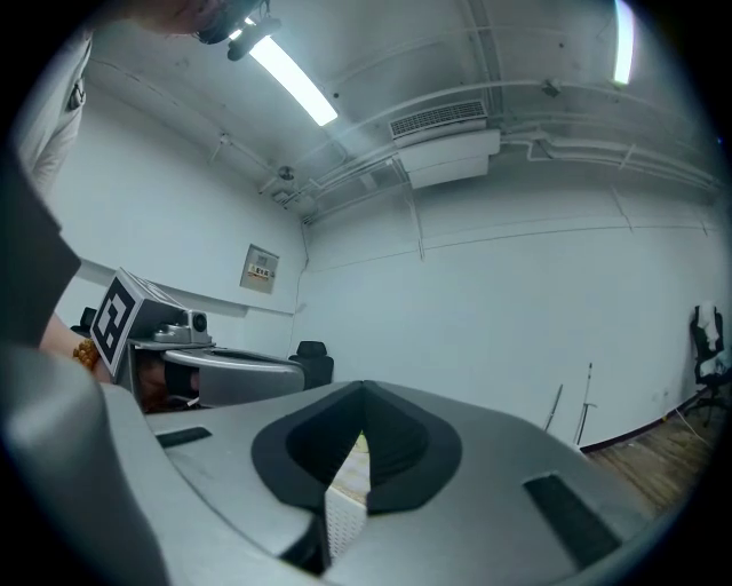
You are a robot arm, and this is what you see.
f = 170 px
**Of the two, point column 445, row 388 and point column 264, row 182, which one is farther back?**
point column 264, row 182

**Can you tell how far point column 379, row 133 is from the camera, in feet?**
roughly 4 ft

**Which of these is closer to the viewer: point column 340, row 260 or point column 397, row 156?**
point column 397, row 156

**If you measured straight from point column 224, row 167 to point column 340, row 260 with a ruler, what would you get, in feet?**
roughly 6 ft

